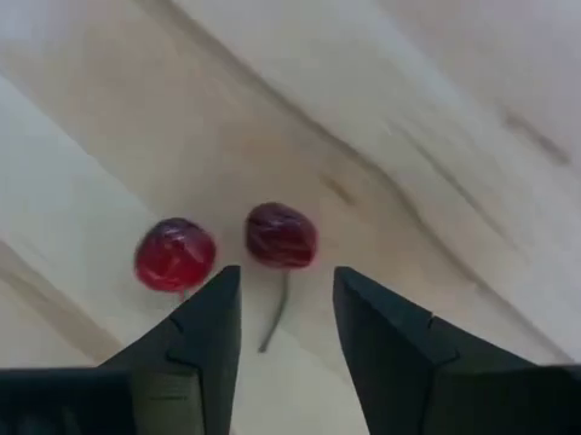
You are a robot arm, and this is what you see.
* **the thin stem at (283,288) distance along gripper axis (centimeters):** 1.4
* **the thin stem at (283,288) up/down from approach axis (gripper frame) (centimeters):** 1.1 down
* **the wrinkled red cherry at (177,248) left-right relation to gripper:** left
